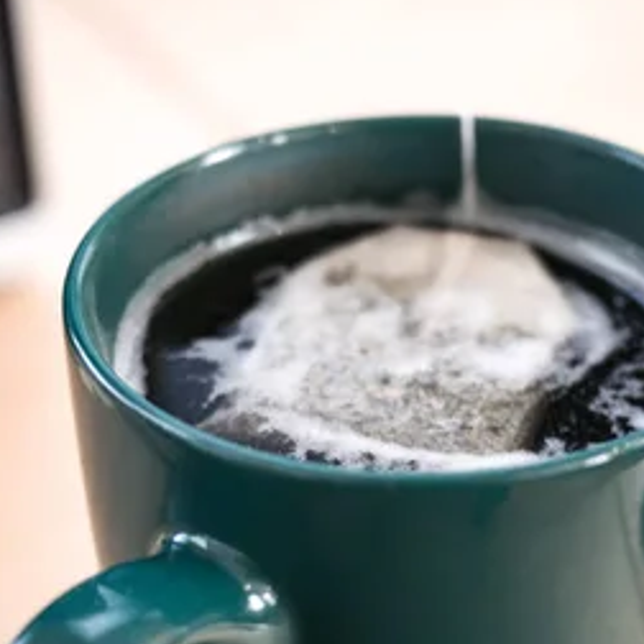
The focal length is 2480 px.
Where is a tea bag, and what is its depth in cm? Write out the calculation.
Position in the image: (405, 348)
Opposite edges: (221, 384), (604, 313)
Size in pixels = √((604 − 221)² + (384 − 313)²) = 390 px
Physical size ≈ 5.6 cm
Depth = focal length × physical size / size in pixels = 2480 × 5.6 / 390 = 35.6 cm
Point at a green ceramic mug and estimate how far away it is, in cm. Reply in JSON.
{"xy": [366, 601], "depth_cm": 30.3}
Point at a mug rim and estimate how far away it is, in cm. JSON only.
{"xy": [425, 474], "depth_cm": 29.5}
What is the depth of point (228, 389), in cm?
34.4
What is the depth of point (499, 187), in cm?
37.9
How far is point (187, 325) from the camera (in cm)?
35.5
